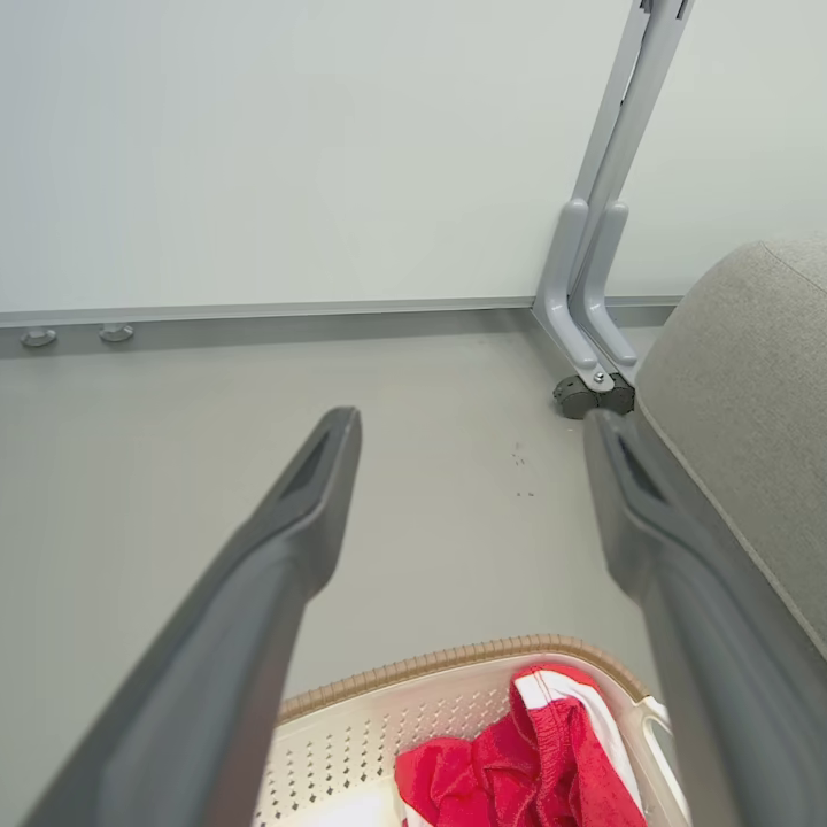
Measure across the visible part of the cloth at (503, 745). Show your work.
True span: about 13.9 cm
Endpoints: (423, 745), (623, 745)
Span in pixels = 623 - 423 = 200 px
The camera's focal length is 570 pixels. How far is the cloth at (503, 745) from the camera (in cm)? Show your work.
Depth = focal length * true span / span in pixels = 570 * 13.9 / 200 = 39.6 cm
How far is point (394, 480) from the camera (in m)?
0.639
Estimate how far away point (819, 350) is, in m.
0.452
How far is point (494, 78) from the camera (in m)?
0.618
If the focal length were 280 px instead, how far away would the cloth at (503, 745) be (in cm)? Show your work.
Depth = focal length * true span / span in pixels = 280 * 13.9 / 200 = 19.5 cm
